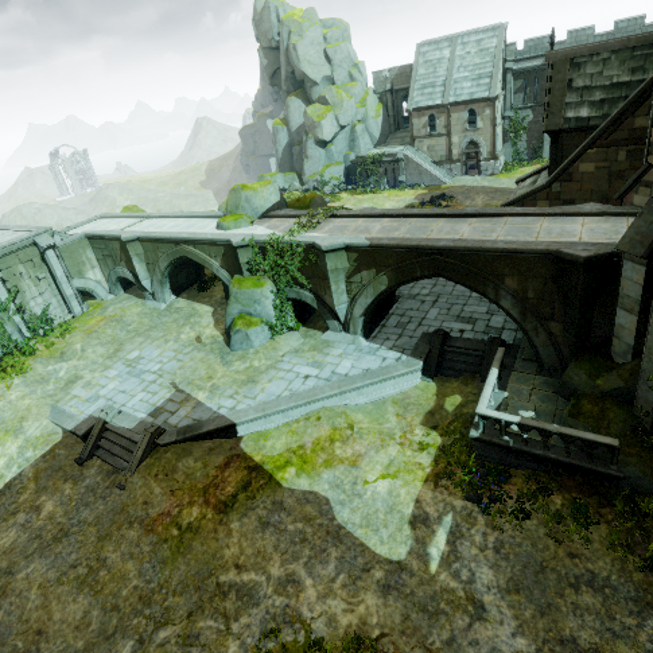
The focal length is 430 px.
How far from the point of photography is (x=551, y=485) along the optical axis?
13.8m

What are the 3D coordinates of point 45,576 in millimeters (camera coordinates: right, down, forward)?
(-9035, 7936, 14009)

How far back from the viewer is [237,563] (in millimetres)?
13912

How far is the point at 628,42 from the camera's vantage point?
1768 cm

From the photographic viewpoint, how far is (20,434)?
61.0 feet

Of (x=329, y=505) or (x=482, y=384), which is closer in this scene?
(x=329, y=505)

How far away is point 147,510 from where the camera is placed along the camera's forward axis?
15.4 meters

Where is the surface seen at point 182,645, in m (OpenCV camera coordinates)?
(-3.93, 8.52, 12.25)

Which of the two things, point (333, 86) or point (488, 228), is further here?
point (333, 86)

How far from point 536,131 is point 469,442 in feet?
133

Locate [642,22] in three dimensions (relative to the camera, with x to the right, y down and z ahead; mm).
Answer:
(28658, -27779, 38711)

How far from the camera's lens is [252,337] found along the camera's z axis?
20.9 m

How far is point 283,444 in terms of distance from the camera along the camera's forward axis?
55.9 ft

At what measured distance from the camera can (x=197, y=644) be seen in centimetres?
1223

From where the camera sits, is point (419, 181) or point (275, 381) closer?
point (275, 381)

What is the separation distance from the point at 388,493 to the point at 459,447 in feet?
9.81

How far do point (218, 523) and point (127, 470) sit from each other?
15.0 ft

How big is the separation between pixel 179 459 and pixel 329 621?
7.70 m

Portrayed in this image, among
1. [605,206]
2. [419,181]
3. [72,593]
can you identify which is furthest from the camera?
[419,181]

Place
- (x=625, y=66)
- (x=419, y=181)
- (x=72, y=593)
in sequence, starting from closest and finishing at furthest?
(x=72, y=593), (x=625, y=66), (x=419, y=181)

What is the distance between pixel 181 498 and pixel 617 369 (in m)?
15.2

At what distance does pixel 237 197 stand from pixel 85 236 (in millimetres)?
12359

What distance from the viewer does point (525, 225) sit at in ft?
55.1
